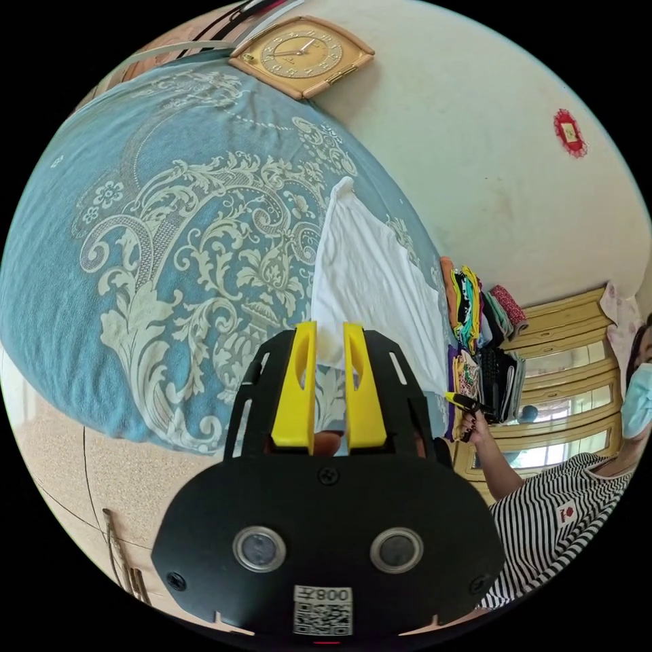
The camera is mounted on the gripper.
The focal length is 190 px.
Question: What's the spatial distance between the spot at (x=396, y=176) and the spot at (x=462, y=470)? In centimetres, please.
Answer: About 288.5 cm

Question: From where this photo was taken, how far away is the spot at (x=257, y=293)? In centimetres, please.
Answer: About 25.7 cm

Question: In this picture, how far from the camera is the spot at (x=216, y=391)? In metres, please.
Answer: About 0.189 m

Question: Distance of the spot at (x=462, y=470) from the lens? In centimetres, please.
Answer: About 153.5 cm

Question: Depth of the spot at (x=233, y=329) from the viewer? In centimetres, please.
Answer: About 22.2 cm

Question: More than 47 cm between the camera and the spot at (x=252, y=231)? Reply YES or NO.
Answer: NO

